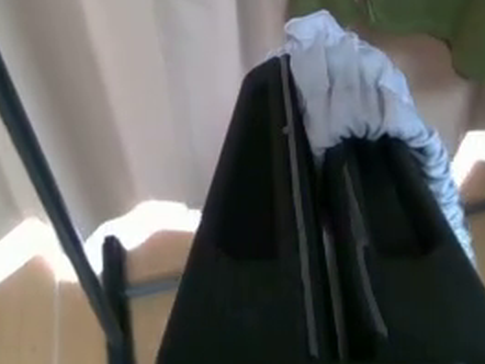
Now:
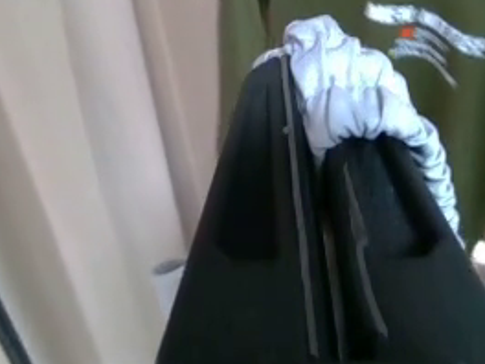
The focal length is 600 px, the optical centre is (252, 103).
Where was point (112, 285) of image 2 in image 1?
[151, 99]
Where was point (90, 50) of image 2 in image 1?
out of view
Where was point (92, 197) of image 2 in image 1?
out of view
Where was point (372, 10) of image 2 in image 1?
out of view
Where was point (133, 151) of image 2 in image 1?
out of view
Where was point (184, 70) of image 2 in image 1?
out of view
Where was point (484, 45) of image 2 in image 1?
out of view
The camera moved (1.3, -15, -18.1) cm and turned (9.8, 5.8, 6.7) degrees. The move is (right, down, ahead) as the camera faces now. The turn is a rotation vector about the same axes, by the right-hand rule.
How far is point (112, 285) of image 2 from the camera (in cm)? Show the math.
Match in image 1: (151, 99)
Lens distortion: small
Corrected for the turn = (151, 99) rotated by (-9.8, -5.8, -6.7) degrees = (92, 220)
Shift in y = 220 - 285 = -65 px
Pixels from centre = 220 - 103 = 117 px
Depth = (focal length * move down - pixels from centre * move ahead) / shift = (600 * (-15) - 117 * (-18.1)) / (-65) = (-9000 - (-2117.7)) / (-65) = -6882.3 / (-65) = 105.9 cm
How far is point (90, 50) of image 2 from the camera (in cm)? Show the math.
Match in image 1: out of view, so can't triangulate
Depth by eye: about 67.7 cm
